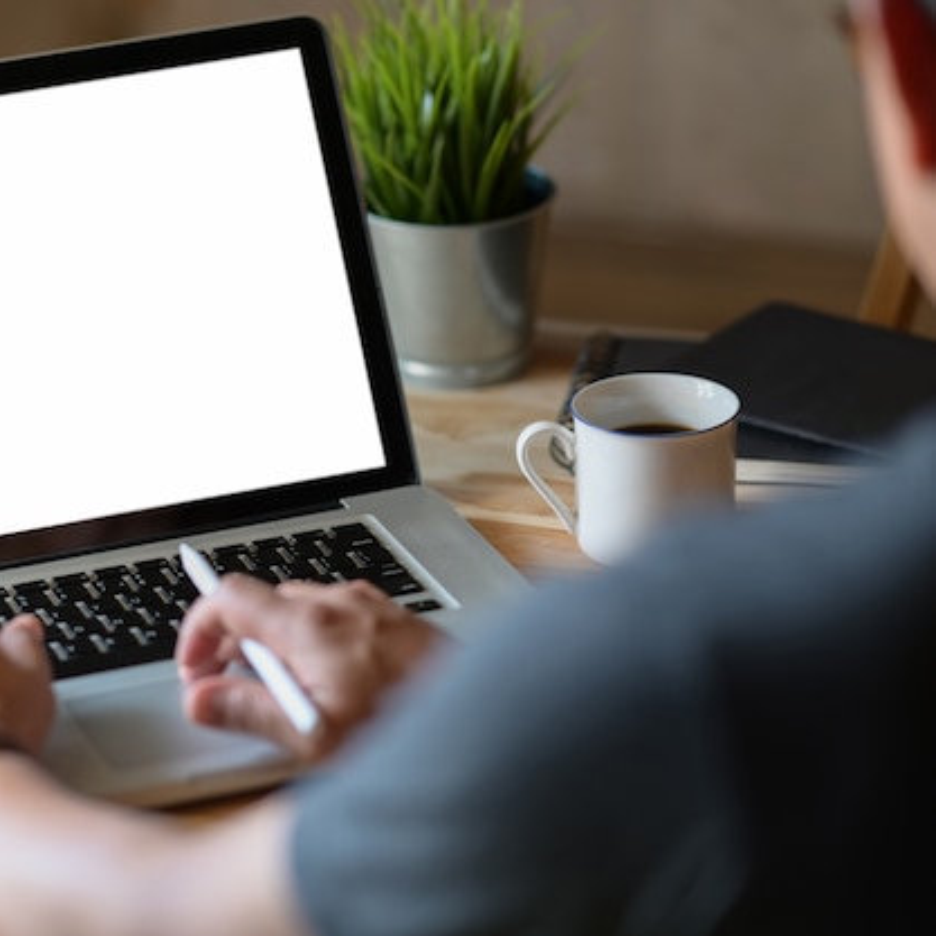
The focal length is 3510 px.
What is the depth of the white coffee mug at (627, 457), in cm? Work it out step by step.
Endpoints: (516, 459), (736, 459)
Real size ≈ 8.4 cm
Size in the image = 736 - 516 = 220 px
Distance from the camera = focal length · real size / size in the image = 3510 · 8.4 / 220 = 134.0 cm
